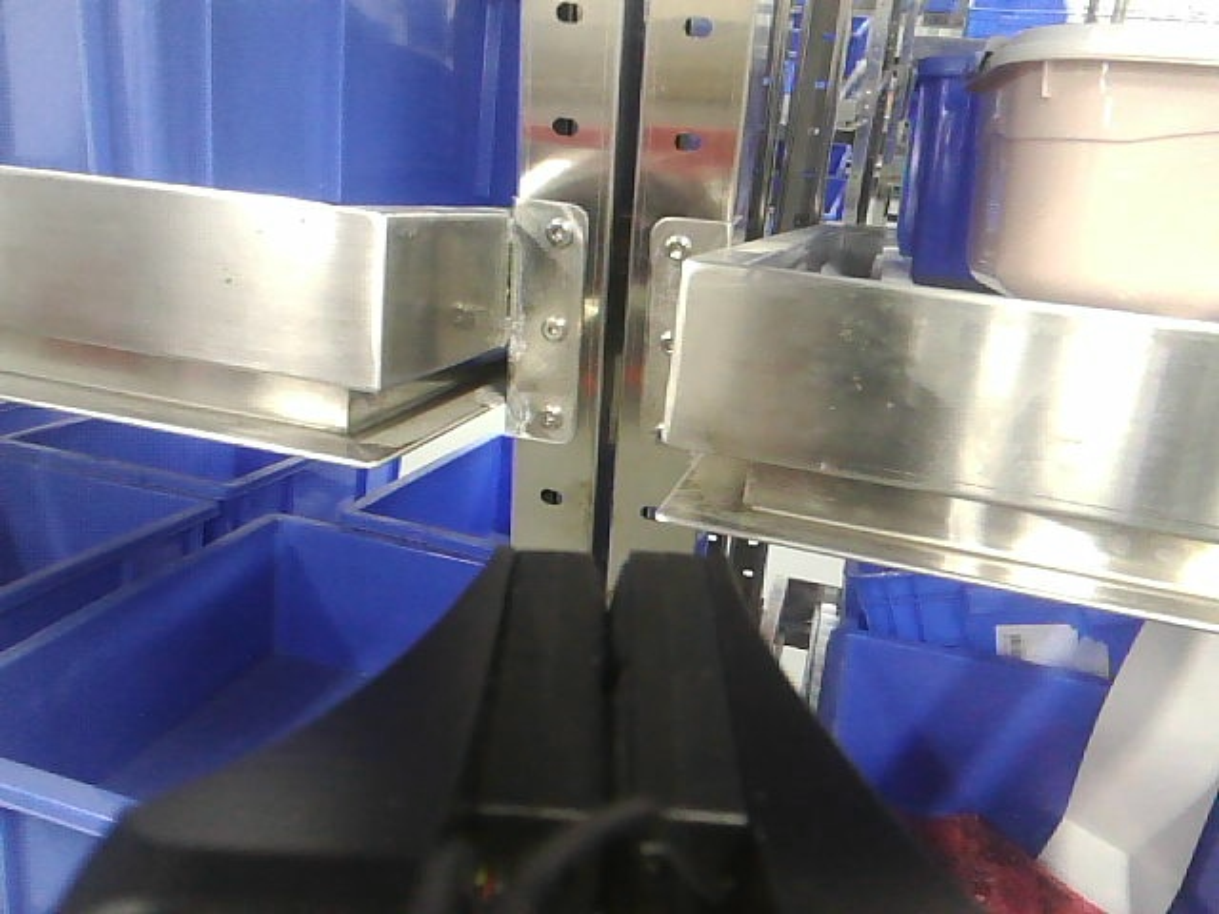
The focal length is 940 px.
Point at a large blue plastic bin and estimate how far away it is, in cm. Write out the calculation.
Pixel: (248, 490)
Opposite edges: (45, 457), (290, 504)
Size in pixels = sqrt((290 - 45)^2 + (504 - 457)^2) = 249 px
Real size: about 28.1 cm
Distance = focal length * real size / size in pixels = 940 * 28.1 / 249 = 106.1 cm
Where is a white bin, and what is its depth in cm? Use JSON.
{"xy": [1098, 170], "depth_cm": 48.6}
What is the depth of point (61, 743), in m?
0.767
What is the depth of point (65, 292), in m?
0.393
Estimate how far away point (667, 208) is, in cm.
45.0
